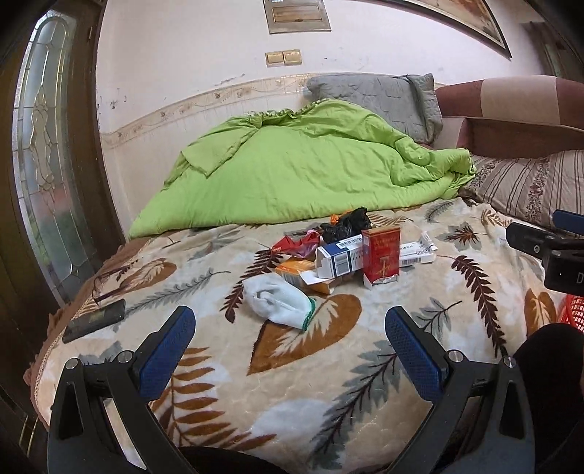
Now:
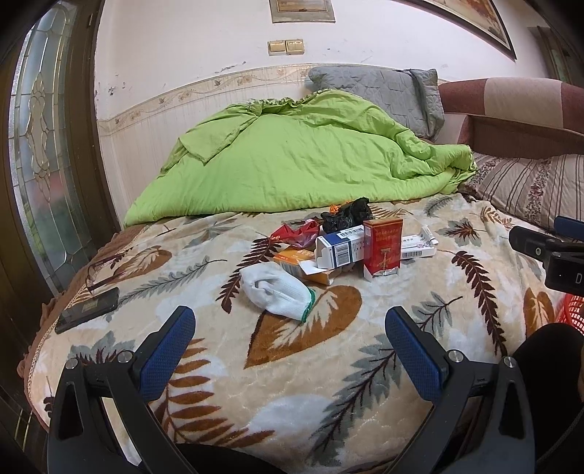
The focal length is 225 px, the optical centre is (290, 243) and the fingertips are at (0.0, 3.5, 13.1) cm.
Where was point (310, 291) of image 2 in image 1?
[311, 300]
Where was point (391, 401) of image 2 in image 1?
[390, 405]
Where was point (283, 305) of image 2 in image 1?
[284, 314]
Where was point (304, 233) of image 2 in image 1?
[305, 244]
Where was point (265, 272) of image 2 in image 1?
[266, 283]
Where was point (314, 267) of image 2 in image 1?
[315, 277]
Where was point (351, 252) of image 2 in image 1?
[350, 262]
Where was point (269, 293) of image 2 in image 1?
[270, 303]
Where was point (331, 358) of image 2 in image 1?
[332, 364]
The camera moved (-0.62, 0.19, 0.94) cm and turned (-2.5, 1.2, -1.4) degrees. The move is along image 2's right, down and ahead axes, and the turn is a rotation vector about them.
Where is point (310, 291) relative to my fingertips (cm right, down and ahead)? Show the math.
Match in image 1: (311, 300)
Lens distortion: small
With the camera's turn undone = (311, 300) rotated by (2.5, -1.2, 1.4) degrees = (305, 290)
Shift in x = 305 - 310 = -5 px, too small to triangulate
Depth ≈ 26.0 cm
Right of the camera ≈ 2.3 cm
Down from the camera ≈ 5.7 cm
From the fingertips = (right, down, depth) - fingertips = (2.3, 5.7, 26.0) - (0.0, 3.5, 13.1) = (2.3, 2.2, 12.9) cm
Between the fingers? no
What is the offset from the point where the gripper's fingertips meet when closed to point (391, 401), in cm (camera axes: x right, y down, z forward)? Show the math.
Match in image 1: (390, 405)
Lens distortion: too large to triangulate
Depth ≈ 14.9 cm
Right of the camera ≈ 9.0 cm
Down from the camera ≈ 14.2 cm
From the fingertips = (right, down, depth) - fingertips = (9.0, 14.2, 14.9) - (0.0, 3.5, 13.1) = (9.0, 10.7, 1.8) cm
Between the fingers? no
